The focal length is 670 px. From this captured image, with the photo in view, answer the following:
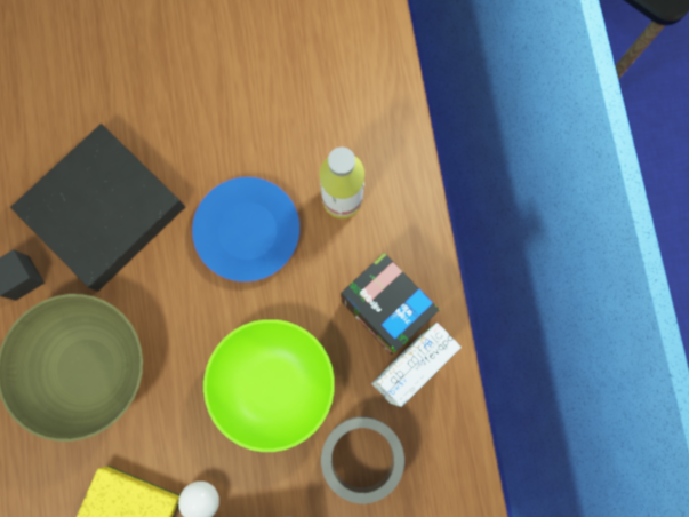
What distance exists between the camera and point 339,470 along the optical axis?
83.3cm

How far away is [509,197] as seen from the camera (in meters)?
1.202

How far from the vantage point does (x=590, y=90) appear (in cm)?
80.0

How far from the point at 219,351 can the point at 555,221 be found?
0.519 metres

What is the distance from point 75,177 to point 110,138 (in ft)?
0.221

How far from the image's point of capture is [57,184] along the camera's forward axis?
87.0cm

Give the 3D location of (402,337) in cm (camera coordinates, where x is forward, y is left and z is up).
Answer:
(78.2, -6.9, -9.4)

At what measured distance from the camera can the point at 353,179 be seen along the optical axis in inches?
30.51

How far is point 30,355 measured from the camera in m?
0.842

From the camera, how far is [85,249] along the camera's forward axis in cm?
85.3

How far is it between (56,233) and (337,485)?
0.475 m

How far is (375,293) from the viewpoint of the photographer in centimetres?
79.3

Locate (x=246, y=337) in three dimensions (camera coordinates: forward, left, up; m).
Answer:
(0.841, 0.124, -0.101)

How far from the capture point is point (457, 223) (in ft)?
5.531

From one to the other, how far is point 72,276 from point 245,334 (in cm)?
25.0

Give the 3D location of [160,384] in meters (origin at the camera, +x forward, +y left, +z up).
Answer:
(0.855, 0.237, -0.163)
